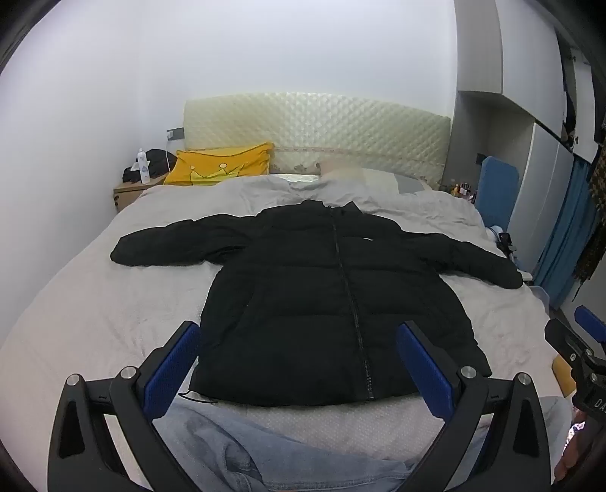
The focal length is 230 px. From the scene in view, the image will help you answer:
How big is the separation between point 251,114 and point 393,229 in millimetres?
1090

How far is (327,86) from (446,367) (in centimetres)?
154.0

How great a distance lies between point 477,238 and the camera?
0.818m

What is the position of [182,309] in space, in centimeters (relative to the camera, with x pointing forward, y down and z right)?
(47.0, 12.3, -26.3)

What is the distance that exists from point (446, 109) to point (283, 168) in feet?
4.093

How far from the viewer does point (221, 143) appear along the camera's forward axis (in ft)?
4.297

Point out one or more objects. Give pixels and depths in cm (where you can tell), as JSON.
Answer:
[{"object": "black puffer jacket", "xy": [321, 302], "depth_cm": 45.6}, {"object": "bed", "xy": [94, 310]}]

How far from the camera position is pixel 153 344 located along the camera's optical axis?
0.377 meters

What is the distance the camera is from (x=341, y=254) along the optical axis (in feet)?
2.048

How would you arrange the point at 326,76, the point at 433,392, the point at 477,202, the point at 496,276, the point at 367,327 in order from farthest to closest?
1. the point at 326,76
2. the point at 477,202
3. the point at 496,276
4. the point at 367,327
5. the point at 433,392

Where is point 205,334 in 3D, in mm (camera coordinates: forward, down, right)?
(386, 146, -172)

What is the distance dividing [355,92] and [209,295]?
141.3 centimetres

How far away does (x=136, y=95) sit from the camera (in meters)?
1.113

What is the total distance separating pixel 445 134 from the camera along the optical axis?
1.175 m

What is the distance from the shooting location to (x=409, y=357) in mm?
92

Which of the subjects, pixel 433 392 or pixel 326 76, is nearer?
pixel 433 392

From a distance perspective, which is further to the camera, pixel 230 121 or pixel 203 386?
pixel 230 121

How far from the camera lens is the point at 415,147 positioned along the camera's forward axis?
1247 millimetres
